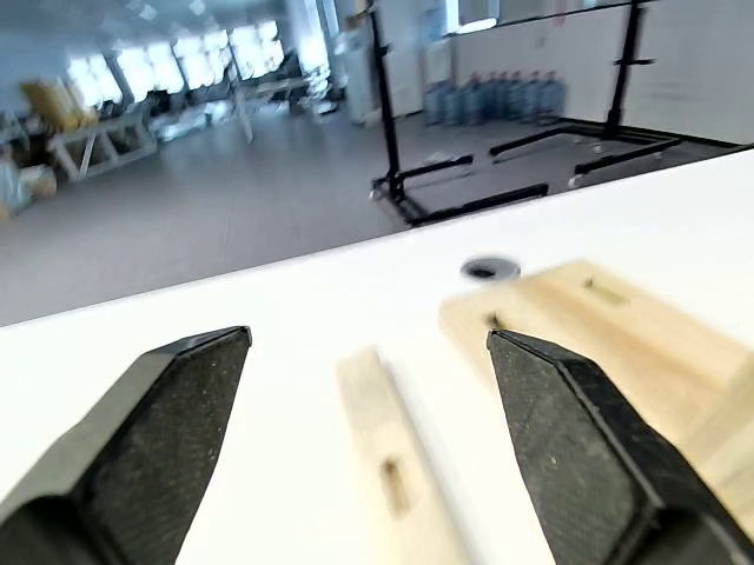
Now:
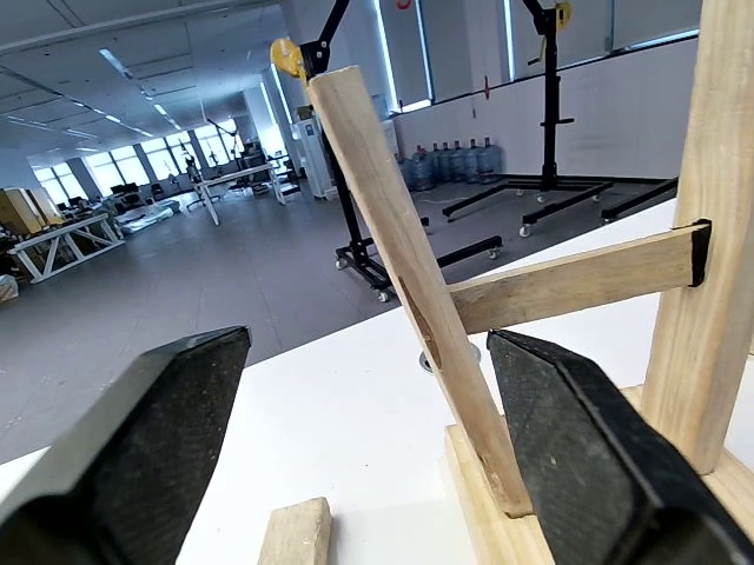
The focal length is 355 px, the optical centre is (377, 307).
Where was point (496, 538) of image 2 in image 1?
hidden
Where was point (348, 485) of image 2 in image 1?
[398, 347]
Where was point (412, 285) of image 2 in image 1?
moved
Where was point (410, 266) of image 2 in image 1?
moved
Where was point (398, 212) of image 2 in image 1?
moved
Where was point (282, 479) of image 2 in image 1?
[339, 338]
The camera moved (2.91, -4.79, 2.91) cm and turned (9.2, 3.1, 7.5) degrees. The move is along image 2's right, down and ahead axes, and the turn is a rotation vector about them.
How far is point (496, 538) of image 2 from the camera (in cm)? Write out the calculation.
Match in image 1: hidden, so can't triangulate
Estimated depth: about 17.7 cm
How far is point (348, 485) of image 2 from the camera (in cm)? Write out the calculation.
Match in image 1: (398, 347)
Lens distortion: small
Without the rotation = (398, 347) rotated by (-9.2, -3.1, -7.5) degrees = (388, 404)
Disparity in y = 404 - 485 = -81 px
Pixels from centre = 404 - 307 = 97 px
Depth = (focal length * move down - pixels from centre * move ahead) / disparity = (355 * (-4.79) - 97 * 2.91) / (-81) = (-1700.45 - 282.27) / (-81) = -1982.72 / (-81) = 24.5 cm
